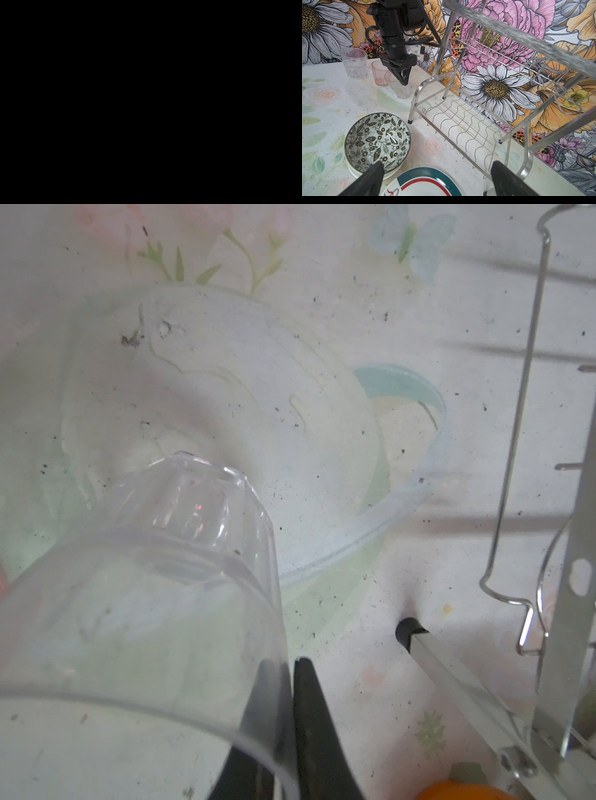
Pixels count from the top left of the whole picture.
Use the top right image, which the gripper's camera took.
- Can you confirm the leaf-patterned bowl at 377,141 lies to the right of the end effector?
- No
- How far do the fingertips need to slide left or right to match up with the dish rack at 470,119?
- Right by 16.0 cm
- how far do my fingers have to go to hit the teal-rimmed plate at 424,180, each way
- Left by 2.8 cm / down by 18.7 cm / forward by 9.9 cm
- Say how far the tool tip is from the pink cup at 379,73.
- 43.1 cm
- Tool tip moves 30 cm along its heading. Still short of the leaf-patterned bowl at 377,141 afterwards?
- No
